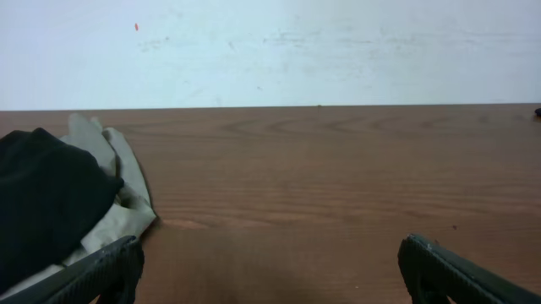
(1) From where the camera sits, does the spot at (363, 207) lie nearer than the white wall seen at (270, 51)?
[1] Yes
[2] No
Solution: [1] Yes
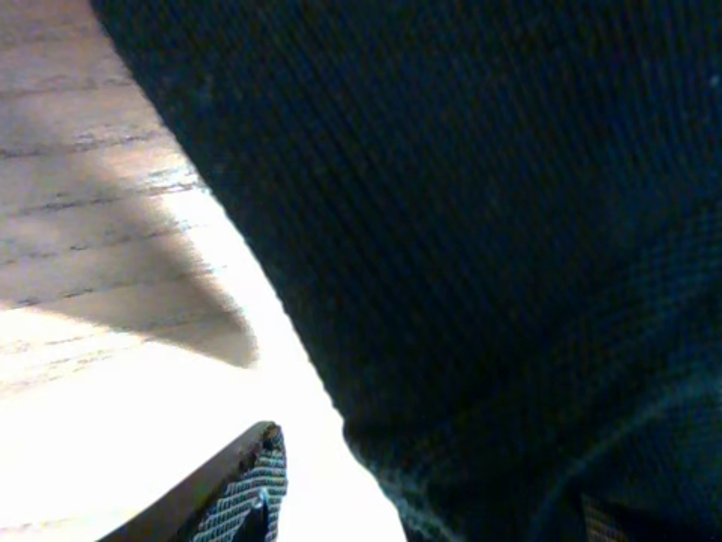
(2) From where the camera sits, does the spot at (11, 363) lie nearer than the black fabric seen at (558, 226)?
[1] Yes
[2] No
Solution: [2] No
